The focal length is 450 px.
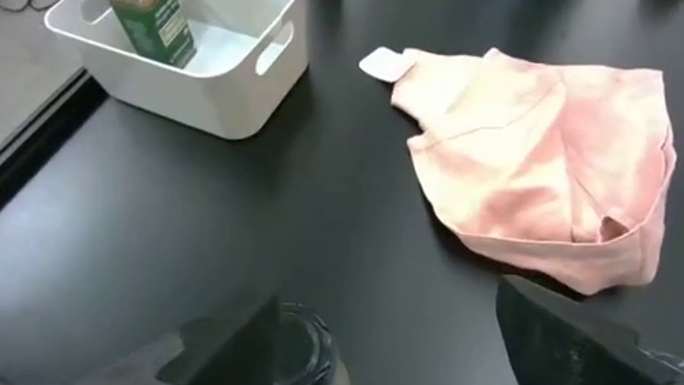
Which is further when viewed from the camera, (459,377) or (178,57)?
(178,57)

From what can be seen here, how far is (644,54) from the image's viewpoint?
0.41m

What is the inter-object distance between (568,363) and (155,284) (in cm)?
31.4

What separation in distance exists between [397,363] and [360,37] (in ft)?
1.05

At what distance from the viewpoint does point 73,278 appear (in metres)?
0.34

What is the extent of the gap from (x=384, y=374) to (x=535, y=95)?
0.25m

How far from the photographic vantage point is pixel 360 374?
28.1 cm

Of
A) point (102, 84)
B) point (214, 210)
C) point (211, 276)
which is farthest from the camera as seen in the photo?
point (102, 84)

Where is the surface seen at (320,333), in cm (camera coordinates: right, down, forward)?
(-0.9, 6.2, 19.5)

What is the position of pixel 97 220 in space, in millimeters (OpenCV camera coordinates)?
(-200, 23, 366)

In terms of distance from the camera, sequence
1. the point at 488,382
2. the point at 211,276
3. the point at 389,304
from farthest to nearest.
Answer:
the point at 211,276, the point at 389,304, the point at 488,382

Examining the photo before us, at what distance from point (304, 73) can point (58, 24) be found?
213mm

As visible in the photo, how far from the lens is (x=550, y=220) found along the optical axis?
0.30 meters

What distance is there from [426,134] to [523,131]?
2.96 inches

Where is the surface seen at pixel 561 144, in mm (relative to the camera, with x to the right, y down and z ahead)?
(167, -36, 336)

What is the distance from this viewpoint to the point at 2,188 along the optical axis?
389mm

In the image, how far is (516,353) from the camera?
3.64 inches

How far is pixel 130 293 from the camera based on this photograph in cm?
32.8

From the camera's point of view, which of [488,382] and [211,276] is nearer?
[488,382]

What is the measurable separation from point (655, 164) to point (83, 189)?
0.46 meters

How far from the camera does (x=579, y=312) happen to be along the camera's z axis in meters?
0.08

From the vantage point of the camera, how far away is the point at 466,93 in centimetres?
38.8

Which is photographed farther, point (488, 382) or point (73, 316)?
point (73, 316)
